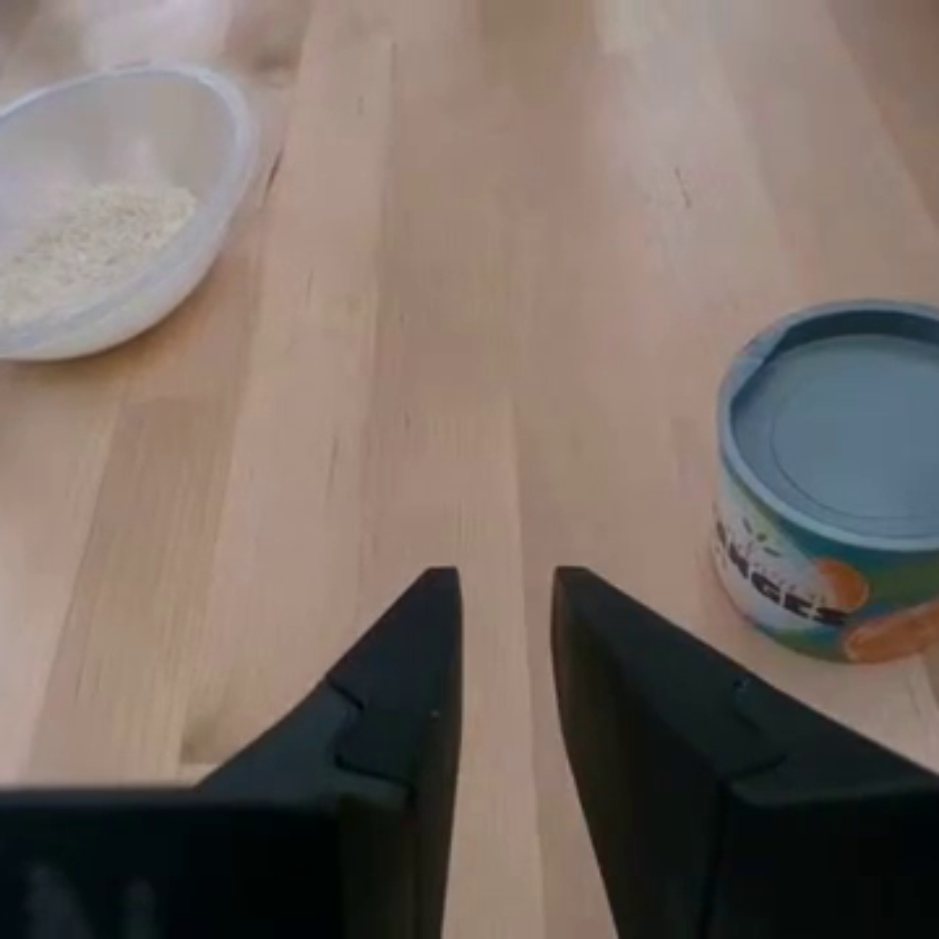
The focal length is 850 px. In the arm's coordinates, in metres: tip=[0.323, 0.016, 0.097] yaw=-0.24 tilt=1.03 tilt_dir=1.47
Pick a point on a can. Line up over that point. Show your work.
Can: pixel (890, 413)
Going straight down, the gripper lands at: (593, 835)
Error right in the image ≈ 0.077 m
Error up in the image ≈ 0.070 m
Image right, in the arm's axes = (cos(yaw), sin(yaw)) = (cos(-0.24), sin(-0.24)) = (0.971, -0.238)
Image up, in the arm's axes = (-sin(yaw), cos(yaw)) = (0.238, 0.971)
Move = error right * image right + error up * image up = 0.077 * (0.971, -0.238) + 0.070 * (0.238, 0.971) = (0.091, 0.050) m
New position = tip + move = (0.323, 0.016) + (0.091, 0.050) = (0.414, 0.066) m
Distance to move = sqrt(0.091^2 + 0.050^2) = 0.104 m
Lined up before the move (within 0.02 m)? 0.104 >= 0.02, so no
